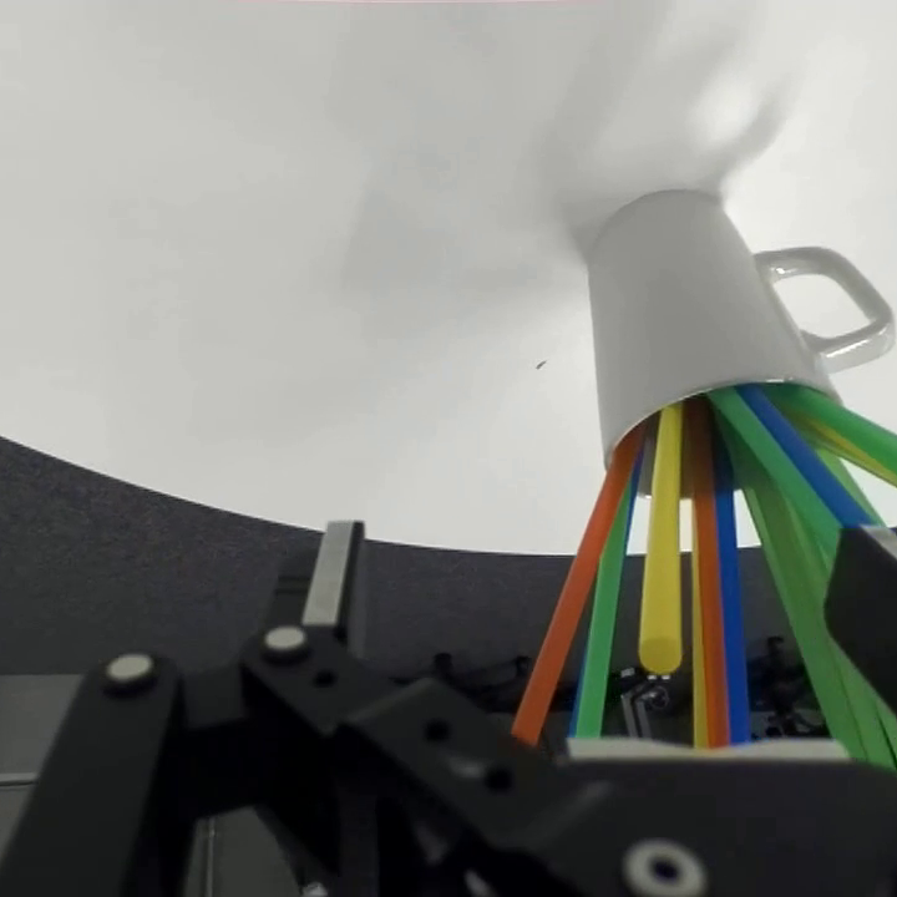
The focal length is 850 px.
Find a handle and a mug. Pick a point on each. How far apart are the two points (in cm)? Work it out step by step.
Handle: at (850, 350), depth ≈ 31.6 cm
Mug: at (694, 332), depth ≈ 30.5 cm
Offset in the image plane ≈ 6.1 cm
Depth offset = 31.6 − 30.5 = 1.1 cm
Distance = √(offset in the image plane² + depth offset²) = √(6.1² + 1.1²) = 6.2 cm
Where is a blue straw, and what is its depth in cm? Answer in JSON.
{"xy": [721, 471], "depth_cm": 34.4}
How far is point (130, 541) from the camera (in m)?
2.175
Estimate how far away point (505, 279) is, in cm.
39.3
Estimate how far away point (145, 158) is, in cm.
31.9
